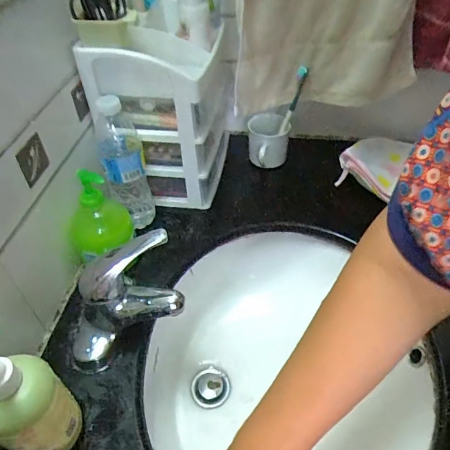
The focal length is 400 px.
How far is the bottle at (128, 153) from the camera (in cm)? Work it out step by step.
Edge pixels: (108, 94), (138, 229)
Actual size ~ 21.2 cm
Apparent size = sqrt((138 - 108)**2 + (229 - 94)**2) = 138 px
Depth = focal length * actual size / apparent size = 400 * 21.2 / 138 = 61.4 cm
